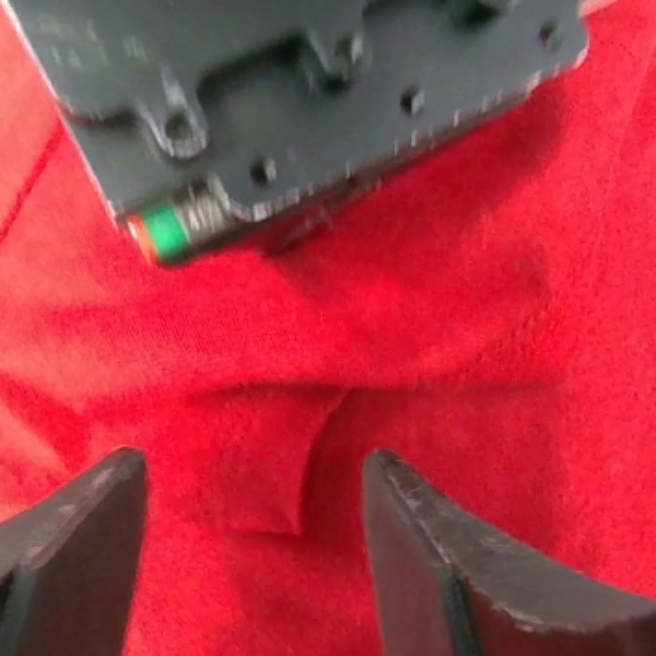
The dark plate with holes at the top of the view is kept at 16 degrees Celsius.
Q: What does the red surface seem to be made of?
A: Woven fabric
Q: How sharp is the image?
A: The image is rather soft and blurry, especially around the gripper fingers.
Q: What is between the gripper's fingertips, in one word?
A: Nothing
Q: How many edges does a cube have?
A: Twelve edges
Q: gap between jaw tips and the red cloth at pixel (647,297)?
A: 9.4 centimetres.
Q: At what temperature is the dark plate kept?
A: The dark plate is kept at 16 degrees Celsius.
